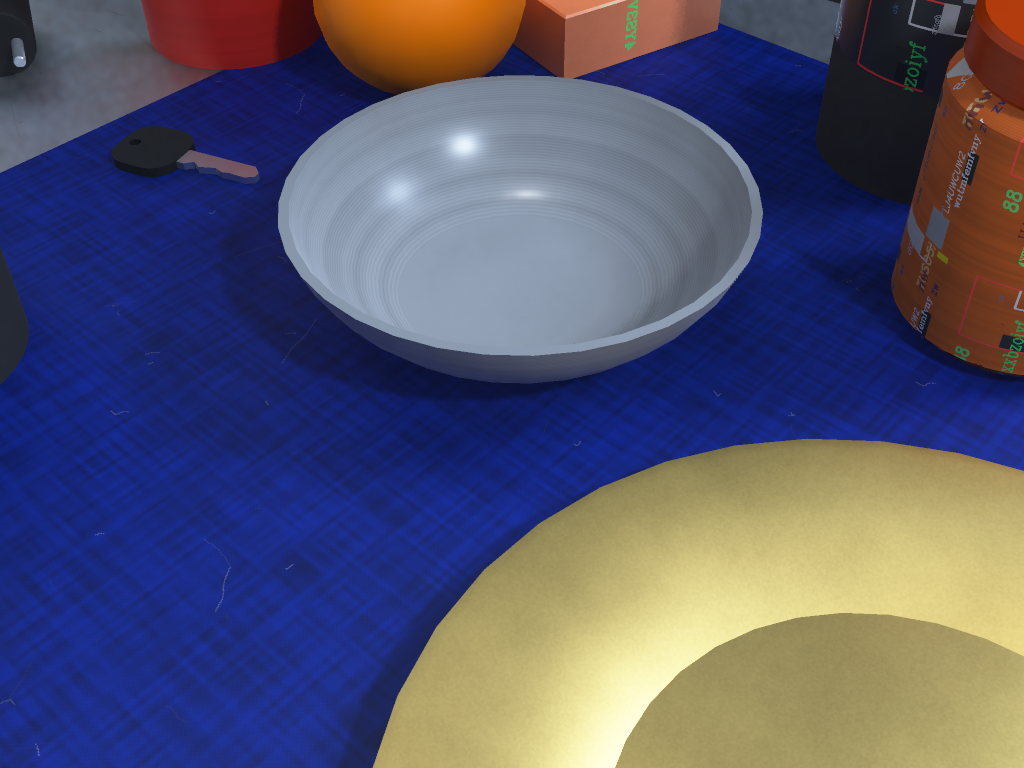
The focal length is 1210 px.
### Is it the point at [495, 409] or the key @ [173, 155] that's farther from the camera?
key @ [173, 155]

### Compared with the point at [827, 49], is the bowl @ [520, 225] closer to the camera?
yes

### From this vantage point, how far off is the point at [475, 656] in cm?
25.8

